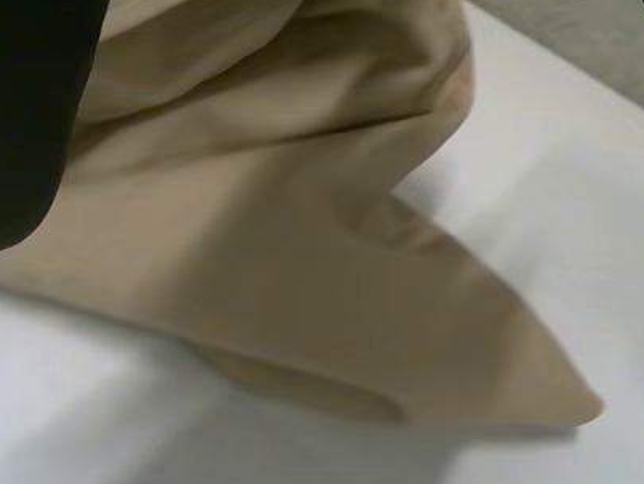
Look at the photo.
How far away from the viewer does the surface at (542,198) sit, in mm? Around 446 millimeters
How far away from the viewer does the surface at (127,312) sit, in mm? Around 294 millimeters
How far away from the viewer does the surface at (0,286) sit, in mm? Around 293 millimeters
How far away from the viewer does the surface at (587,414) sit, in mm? Around 327 millimeters
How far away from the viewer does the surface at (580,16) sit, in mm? Around 593 millimeters
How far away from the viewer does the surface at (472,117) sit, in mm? Around 482 millimeters
